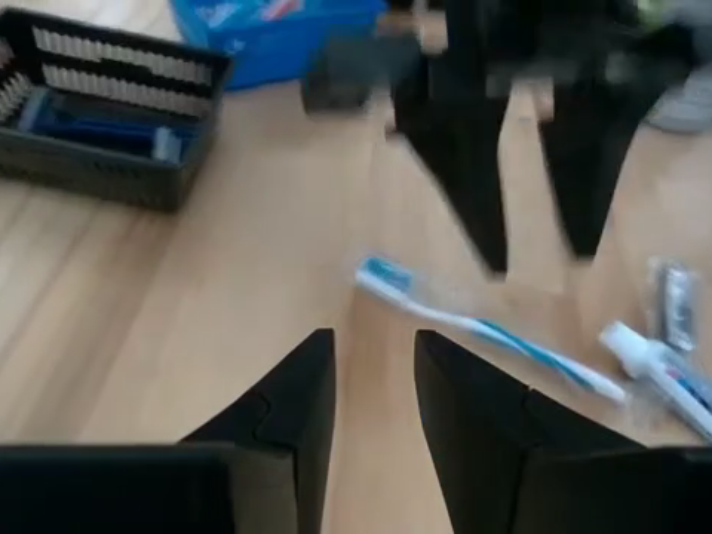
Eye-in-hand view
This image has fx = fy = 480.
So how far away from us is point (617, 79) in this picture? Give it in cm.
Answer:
19.0 centimeters
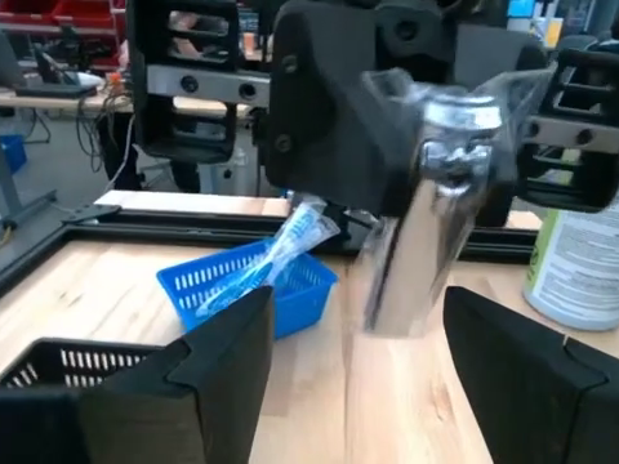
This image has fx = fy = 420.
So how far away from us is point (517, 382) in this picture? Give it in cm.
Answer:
7.2 centimeters
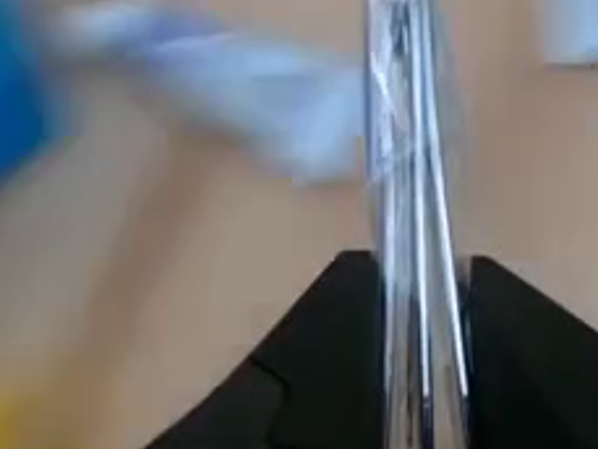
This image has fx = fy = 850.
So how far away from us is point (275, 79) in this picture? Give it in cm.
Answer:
24.9 centimeters
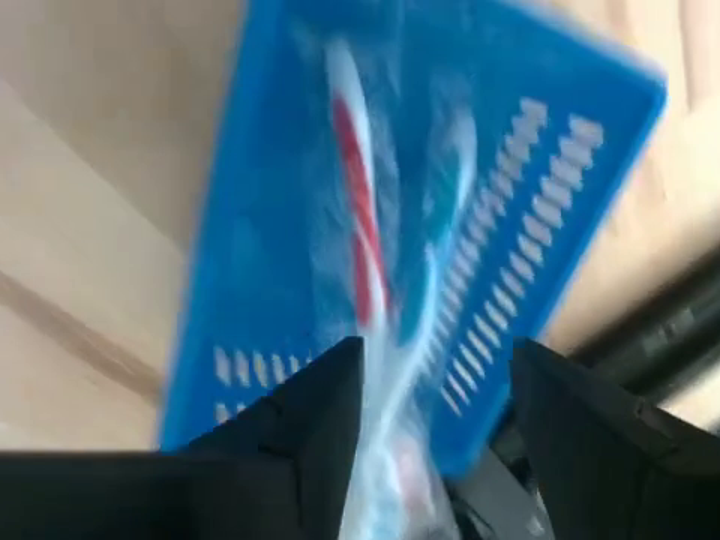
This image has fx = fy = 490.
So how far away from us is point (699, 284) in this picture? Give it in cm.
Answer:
24.9 centimeters
